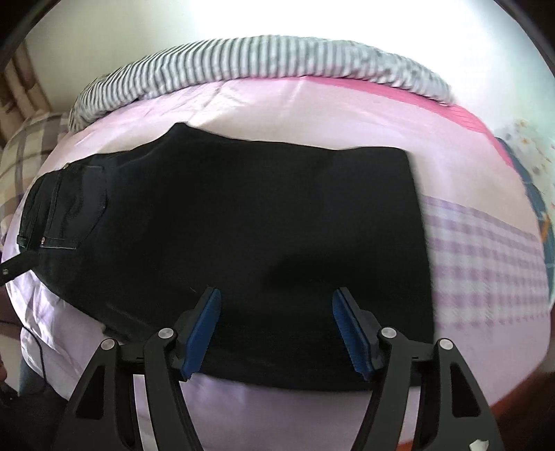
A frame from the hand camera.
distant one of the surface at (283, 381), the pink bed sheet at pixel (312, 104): pink bed sheet at pixel (312, 104)
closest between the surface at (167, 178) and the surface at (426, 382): surface at (426, 382)
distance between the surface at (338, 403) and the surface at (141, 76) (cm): 59
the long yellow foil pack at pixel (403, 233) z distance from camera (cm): no long yellow foil pack in view
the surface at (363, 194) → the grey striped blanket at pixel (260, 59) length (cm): 34
